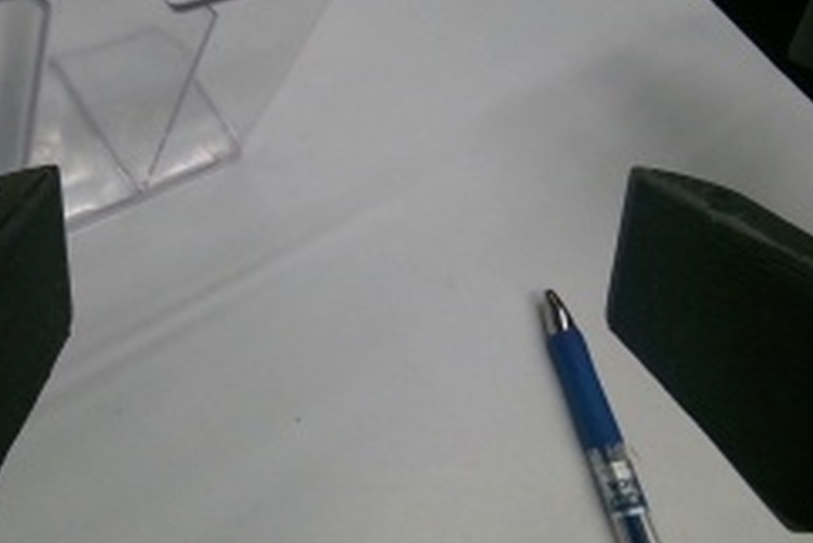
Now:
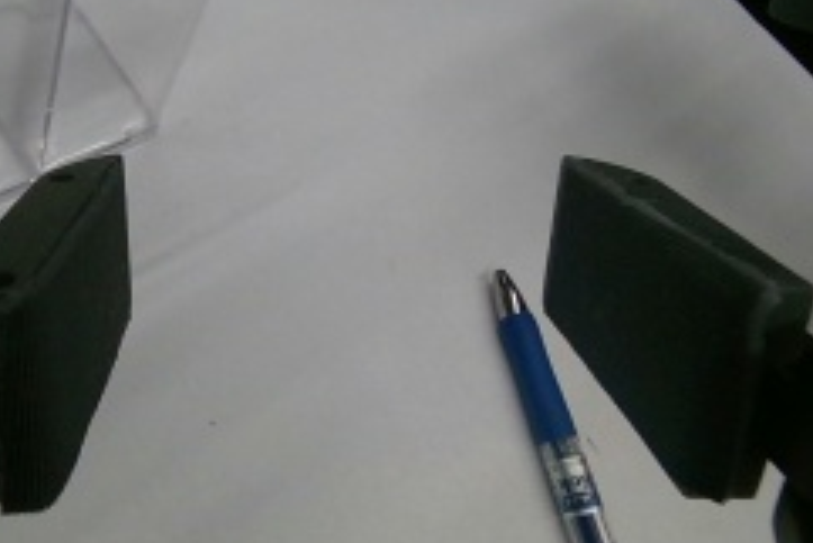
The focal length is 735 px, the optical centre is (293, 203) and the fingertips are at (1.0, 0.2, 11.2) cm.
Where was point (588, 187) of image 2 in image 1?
[664, 199]
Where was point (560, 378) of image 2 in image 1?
[608, 390]
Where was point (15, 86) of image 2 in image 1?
[123, 110]
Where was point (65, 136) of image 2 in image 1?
[166, 157]
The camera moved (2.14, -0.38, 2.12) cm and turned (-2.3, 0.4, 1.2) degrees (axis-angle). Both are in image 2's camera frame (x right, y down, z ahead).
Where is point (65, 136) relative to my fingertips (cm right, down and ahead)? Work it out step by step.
Same point in image 1: (166, 157)
Lens distortion: small
Without the rotation = (166, 157) rotated by (2.3, -0.4, -1.2) degrees = (159, 130)
Disparity in x = 159 − 65 = 94 px
Pixels from centre = 159 − 293 = -134 px
Depth = (focal length × move right − pixels from centre × move ahead) ÷ disparity = (735 × 2.14 − (-134) × 2.12) ÷ 94 = (1572.9 − (-284.08)) ÷ 94 = 1856.98 ÷ 94 = 19.8 cm
Right of the camera = (x − centre x) × depth ÷ focal length = (65 − 293) × 19.8 ÷ 735 = -6.1 cm
Down from the camera = (y − centre y) × depth ÷ focal length = (136 − 203) × 19.8 ÷ 735 = -1.8 cm
Offset = (right, down, depth) − fingertips = (-6.1, -1.8, 19.8) − (1.0, 0.2, 11.2) = (-7.1, -2.0, 8.6) cm
Between the fingers? no
